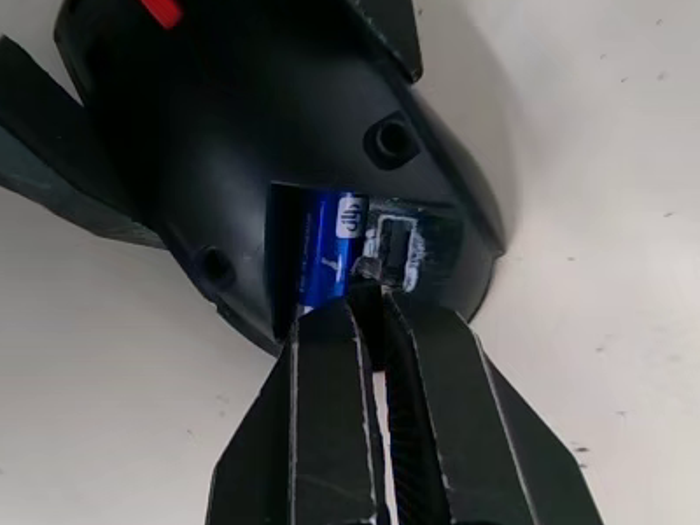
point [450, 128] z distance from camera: 14 centimeters
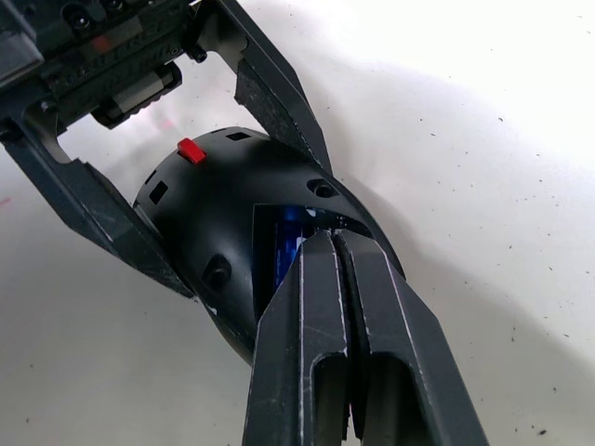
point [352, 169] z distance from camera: 14 centimeters
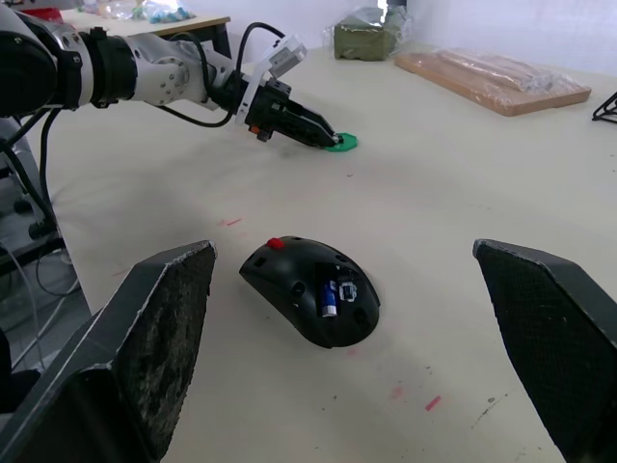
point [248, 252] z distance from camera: 31 centimeters
